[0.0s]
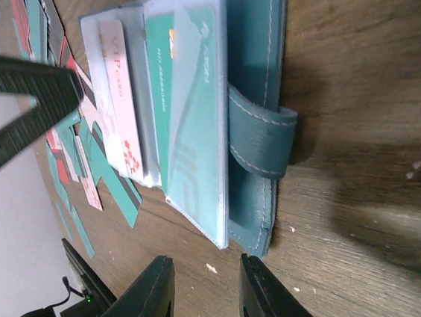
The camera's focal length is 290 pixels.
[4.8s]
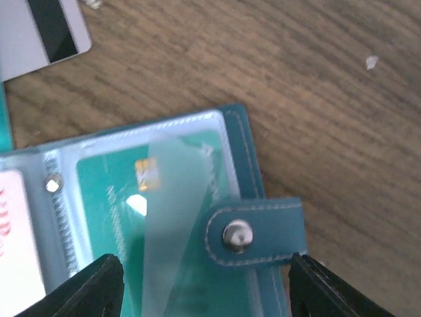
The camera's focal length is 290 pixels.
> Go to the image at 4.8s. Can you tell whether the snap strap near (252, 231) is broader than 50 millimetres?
no
